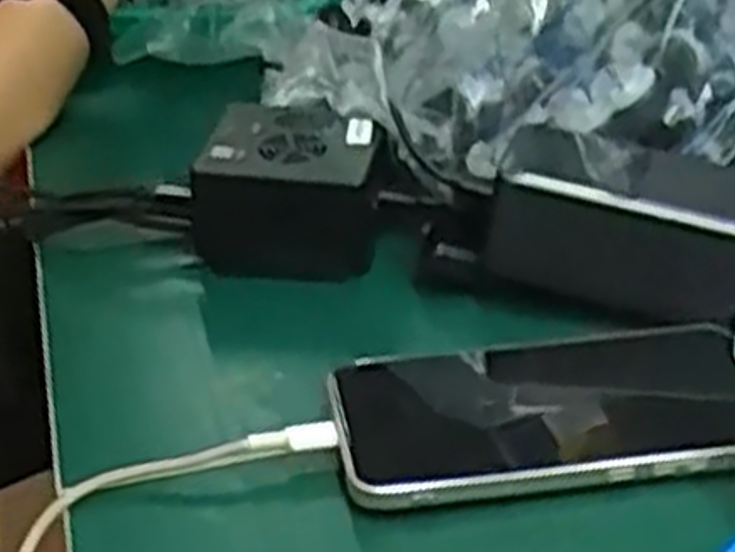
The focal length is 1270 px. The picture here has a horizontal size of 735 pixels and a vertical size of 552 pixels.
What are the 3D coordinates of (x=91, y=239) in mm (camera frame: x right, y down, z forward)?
(-128, -17, 590)

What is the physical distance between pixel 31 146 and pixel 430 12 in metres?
0.23

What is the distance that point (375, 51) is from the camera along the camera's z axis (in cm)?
58.7

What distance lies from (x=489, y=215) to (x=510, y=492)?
0.15m

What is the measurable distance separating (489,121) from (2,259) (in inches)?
9.78

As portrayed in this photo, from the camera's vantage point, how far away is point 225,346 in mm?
540

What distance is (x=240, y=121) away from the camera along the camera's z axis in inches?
23.10

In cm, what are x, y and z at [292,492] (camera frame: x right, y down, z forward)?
(-2.6, 7.6, 44.2)

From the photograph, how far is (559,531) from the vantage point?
0.43 meters

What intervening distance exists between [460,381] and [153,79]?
0.812ft

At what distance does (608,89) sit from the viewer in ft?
1.85

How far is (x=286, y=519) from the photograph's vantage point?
0.43 m

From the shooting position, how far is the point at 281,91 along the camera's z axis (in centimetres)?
61.9

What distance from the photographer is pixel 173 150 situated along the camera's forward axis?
70.0 centimetres

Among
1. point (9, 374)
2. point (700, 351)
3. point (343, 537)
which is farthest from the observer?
point (9, 374)

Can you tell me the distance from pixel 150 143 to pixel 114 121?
0.077ft

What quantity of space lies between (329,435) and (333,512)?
0.03 metres

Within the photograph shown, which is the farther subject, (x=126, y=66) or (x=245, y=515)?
(x=126, y=66)

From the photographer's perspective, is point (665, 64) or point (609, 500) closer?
point (609, 500)

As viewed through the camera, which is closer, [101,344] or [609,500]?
[609,500]

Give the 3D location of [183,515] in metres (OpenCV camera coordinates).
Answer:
(-0.063, 0.083, 0.432)

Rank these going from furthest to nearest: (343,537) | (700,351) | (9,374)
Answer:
(9,374) → (700,351) → (343,537)

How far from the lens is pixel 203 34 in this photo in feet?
2.44
